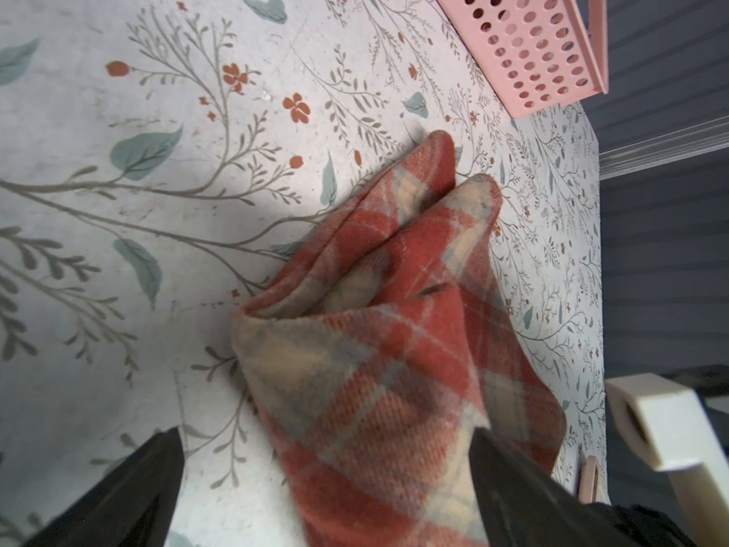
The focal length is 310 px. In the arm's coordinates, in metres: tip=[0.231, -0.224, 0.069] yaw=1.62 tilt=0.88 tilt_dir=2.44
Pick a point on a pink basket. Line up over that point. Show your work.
Pink basket: pixel (539, 56)
Spot straight below the gripper: (243, 407)
Offset right in the image ~ 0.258 m
Offset up in the image ~ 0.264 m
Image right, in the arm's axes = (cos(yaw), sin(yaw)) = (cos(1.62), sin(1.62)) = (-0.049, 0.999)
Image up, in the arm's axes = (-sin(yaw), cos(yaw)) = (-0.999, -0.049)
Move = offset right * image right + offset up * image up = 0.258 * (-0.049, 0.999) + 0.264 * (-0.999, -0.049) = (-0.276, 0.245) m
Goal = tip + move = (0.231, -0.224) + (-0.276, 0.245) = (-0.045, 0.021) m
Distance to move = sqrt((-0.276)**2 + 0.245**2) = 0.369 m
Lined up already (within 0.02 m)? 0.369 >= 0.02, so no
